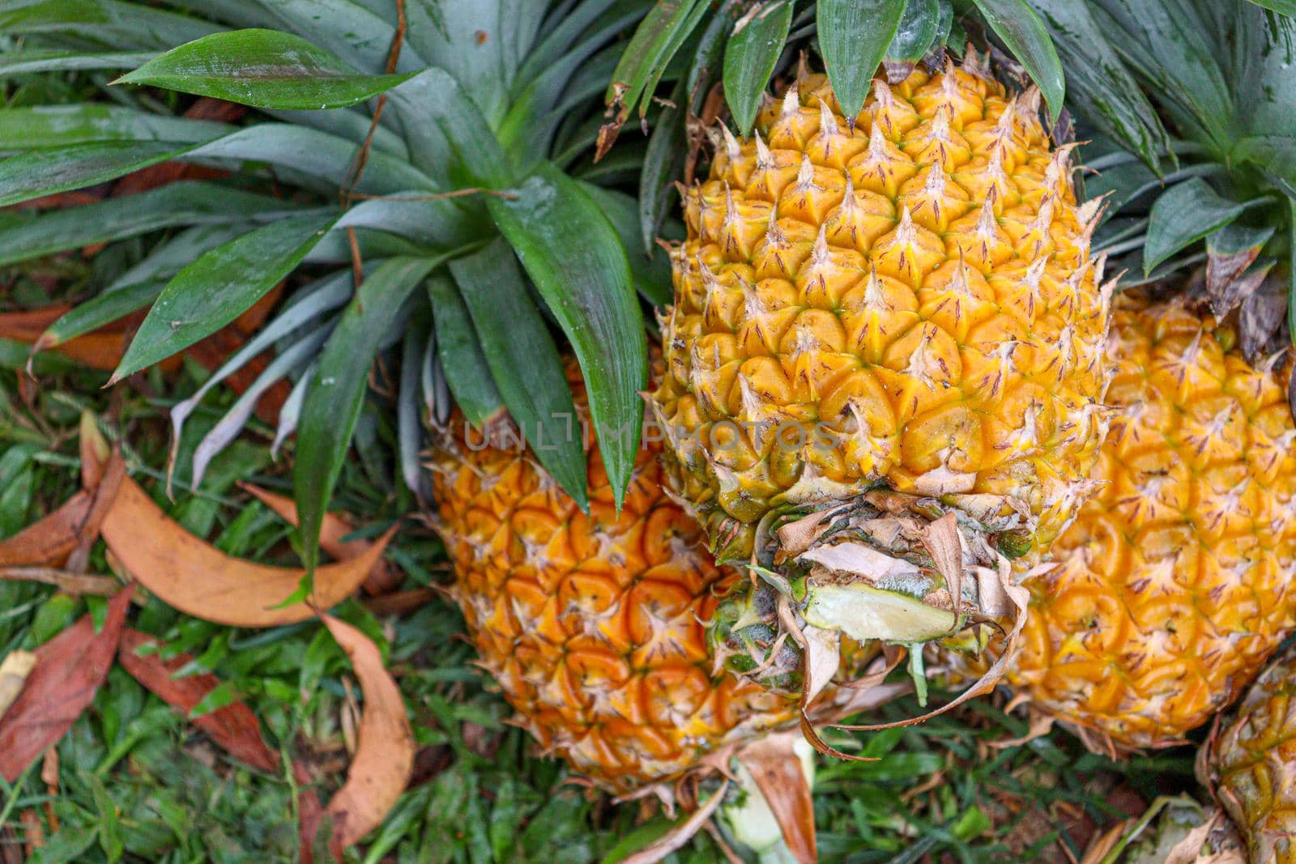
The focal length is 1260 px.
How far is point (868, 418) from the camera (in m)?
0.32
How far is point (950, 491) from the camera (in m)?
0.33
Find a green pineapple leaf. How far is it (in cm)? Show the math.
Pixel: (585, 302)
Edges: (541, 168), (628, 483)
Span in pixels = sqrt((628 - 541)^2 + (483 - 168)^2) = 327 px
True span ≈ 9.3 cm
Distance from the camera = focal length * true span / span in pixels = 1260 * 9.3 / 327 = 35.8 cm
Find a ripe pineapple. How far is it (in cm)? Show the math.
Pixel: (885, 346)
Edges: (865, 636), (917, 71)
Span in pixels = sqrt((917 - 865)^2 + (636 - 71)^2) = 567 px
True span ≈ 14.9 cm
Distance from the camera = focal length * true span / span in pixels = 1260 * 14.9 / 567 = 33.1 cm
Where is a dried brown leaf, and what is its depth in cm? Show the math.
Pixel: (375, 742)
Edges: (367, 833), (373, 641)
Span in pixels = sqrt((373 - 367)^2 + (833 - 641)^2) = 192 px
True span ≈ 7.2 cm
Distance from the camera = focal length * true span / span in pixels = 1260 * 7.2 / 192 = 47.2 cm
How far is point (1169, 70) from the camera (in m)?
0.37
